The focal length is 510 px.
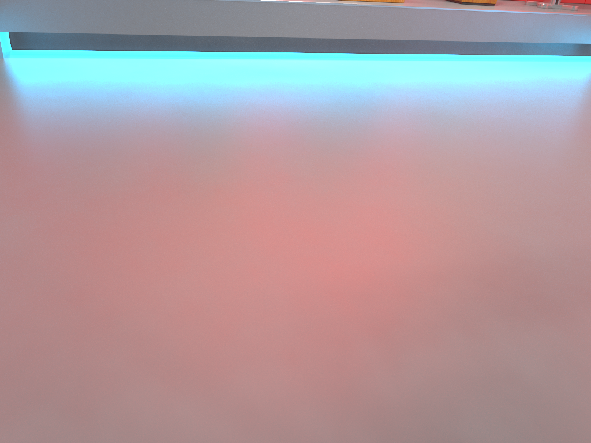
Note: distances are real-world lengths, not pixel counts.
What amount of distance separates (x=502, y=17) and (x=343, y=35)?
2.87 ft

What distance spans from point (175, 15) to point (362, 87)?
2.78 ft

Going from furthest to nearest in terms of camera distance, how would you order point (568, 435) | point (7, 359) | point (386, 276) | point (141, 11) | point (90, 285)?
point (141, 11) → point (386, 276) → point (90, 285) → point (7, 359) → point (568, 435)

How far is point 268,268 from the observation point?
81 cm

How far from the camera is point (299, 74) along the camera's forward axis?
2.11 m

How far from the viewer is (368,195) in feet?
3.53

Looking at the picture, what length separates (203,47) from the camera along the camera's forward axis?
2.41 meters

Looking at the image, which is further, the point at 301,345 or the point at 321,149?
the point at 321,149

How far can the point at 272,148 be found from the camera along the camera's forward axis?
1297mm

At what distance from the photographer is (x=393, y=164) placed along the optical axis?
1.25 m

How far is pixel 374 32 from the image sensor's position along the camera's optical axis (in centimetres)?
243

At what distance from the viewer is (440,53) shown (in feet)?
9.21

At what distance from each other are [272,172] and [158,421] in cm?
70

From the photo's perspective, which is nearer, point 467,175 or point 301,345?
point 301,345

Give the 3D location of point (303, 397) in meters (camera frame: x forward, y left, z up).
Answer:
(0.58, -0.01, -0.20)

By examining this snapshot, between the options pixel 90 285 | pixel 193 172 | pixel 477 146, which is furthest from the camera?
pixel 477 146

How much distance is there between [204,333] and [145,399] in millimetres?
122

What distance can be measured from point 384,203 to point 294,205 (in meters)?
0.19

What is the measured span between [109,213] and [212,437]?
54cm

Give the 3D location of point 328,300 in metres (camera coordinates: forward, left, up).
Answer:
(0.74, -0.05, -0.11)

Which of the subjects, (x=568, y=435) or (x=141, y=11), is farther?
(x=141, y=11)

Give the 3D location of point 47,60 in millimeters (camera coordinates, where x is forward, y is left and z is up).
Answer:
(2027, 982, 636)

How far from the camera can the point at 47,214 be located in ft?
3.00
